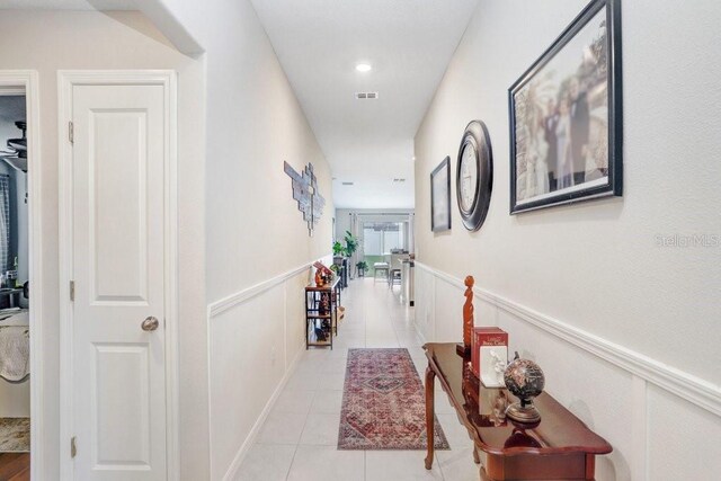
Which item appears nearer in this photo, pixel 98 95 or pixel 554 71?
pixel 554 71

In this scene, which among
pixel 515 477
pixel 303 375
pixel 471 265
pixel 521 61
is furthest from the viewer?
pixel 303 375

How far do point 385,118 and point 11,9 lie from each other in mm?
3323

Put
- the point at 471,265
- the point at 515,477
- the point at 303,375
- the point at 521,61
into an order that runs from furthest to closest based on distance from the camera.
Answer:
the point at 303,375
the point at 471,265
the point at 521,61
the point at 515,477

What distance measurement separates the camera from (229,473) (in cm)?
183

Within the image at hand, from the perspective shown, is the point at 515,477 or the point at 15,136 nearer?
the point at 515,477

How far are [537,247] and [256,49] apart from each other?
213cm

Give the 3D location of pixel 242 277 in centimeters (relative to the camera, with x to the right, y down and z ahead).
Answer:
(-70, 22, 206)

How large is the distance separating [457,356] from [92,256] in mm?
1839

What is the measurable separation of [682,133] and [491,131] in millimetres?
1284

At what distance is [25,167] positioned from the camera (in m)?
3.03

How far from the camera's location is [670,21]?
83 centimetres

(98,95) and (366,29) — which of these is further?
(366,29)

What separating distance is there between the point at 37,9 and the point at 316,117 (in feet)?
9.23

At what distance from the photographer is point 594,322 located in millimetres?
1113

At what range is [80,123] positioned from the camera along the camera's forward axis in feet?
5.39

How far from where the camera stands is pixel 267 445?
2.18 metres

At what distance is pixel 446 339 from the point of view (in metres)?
3.09

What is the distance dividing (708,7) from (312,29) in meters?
2.29

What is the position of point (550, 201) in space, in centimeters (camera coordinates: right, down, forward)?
(72, -15, 133)

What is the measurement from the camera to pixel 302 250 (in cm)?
419

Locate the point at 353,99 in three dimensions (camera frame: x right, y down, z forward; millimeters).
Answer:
(-78, -1502, 3721)

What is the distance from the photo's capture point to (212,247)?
5.47 feet
